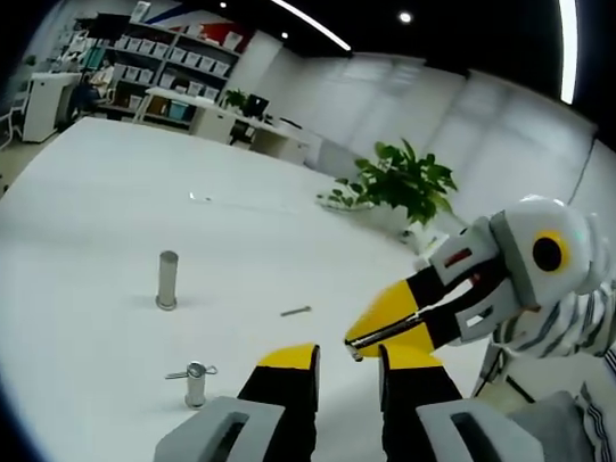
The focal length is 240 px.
> Which is nearer to the camera, would you say: the spot at 339,428 or the spot at 182,209?
The spot at 339,428.
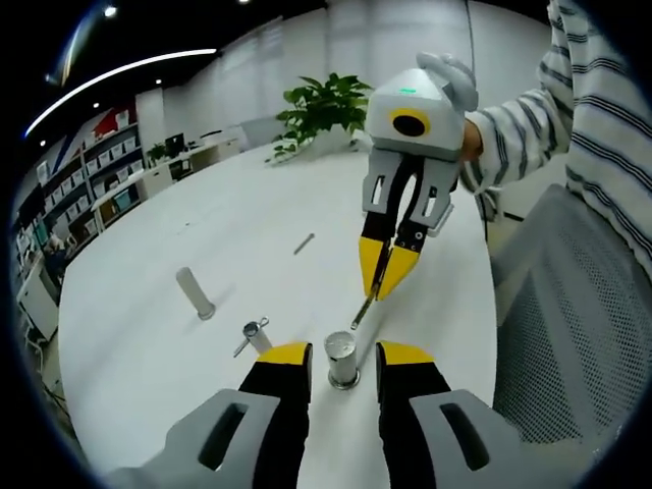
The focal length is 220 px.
> Which is nearer to the camera, would you say: the spot at 425,168 or the spot at 201,156?
The spot at 425,168.
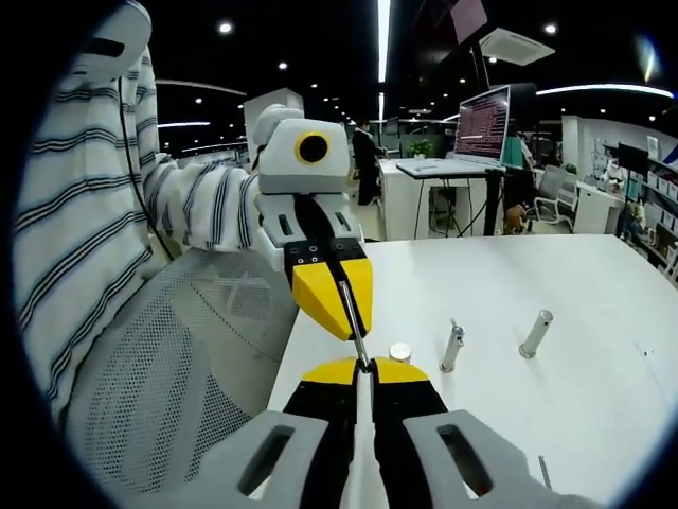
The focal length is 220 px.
> Which is nearer to the camera, would you say: the spot at 464,306 or the spot at 279,168?
The spot at 279,168.
